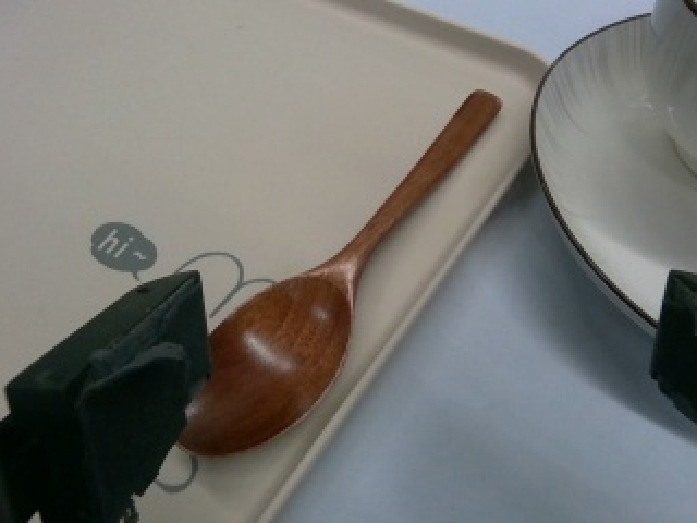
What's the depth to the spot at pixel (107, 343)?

About 68 millimeters from the camera.

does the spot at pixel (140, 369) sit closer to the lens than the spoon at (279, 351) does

Yes

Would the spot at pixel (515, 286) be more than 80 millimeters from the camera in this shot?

Yes

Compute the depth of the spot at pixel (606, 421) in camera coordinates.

About 142 millimeters from the camera.

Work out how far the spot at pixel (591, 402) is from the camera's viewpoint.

It's roughly 146 millimeters from the lens.

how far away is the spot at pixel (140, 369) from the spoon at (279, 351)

Somewhere around 79 millimeters.

